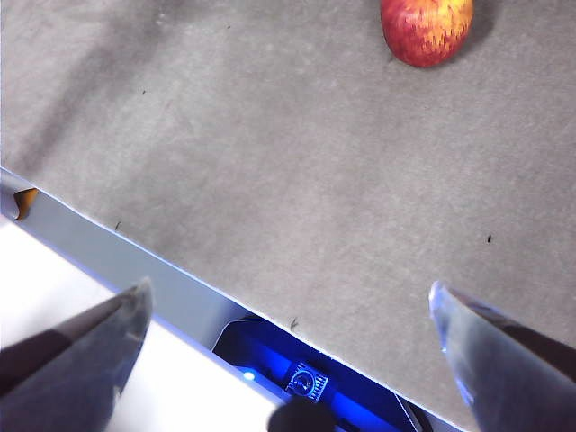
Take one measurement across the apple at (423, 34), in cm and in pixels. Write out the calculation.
True size ~ 6.5 cm
Endpoints: (383, 34), (467, 34)
Size in pixels = 467 - 383 = 84 px
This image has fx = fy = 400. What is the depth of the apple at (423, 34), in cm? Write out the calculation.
Depth = focal length * true size / size in pixels = 400 * 6.5 / 84 = 31.0 cm
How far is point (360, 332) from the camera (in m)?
0.312
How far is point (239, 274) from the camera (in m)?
0.362
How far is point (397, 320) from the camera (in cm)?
30.5
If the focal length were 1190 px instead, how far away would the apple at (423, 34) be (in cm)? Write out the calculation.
Depth = focal length * true size / size in pixels = 1190 * 6.5 / 84 = 92.1 cm
